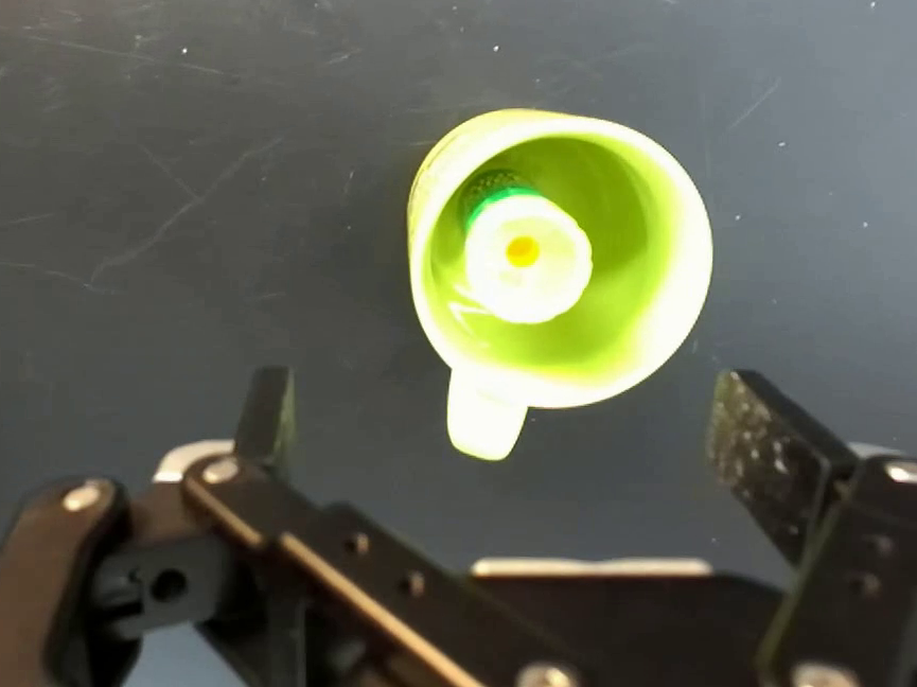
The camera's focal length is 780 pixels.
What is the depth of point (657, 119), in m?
0.302
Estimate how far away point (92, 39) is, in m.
0.301
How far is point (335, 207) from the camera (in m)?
0.316
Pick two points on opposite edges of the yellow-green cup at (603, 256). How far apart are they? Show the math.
Physical span ≈ 8.5 cm
Edges: (416, 306), (710, 228)
Span in pixels = sqrt((710 - 416)^2 + (306 - 228)^2) = 304 px
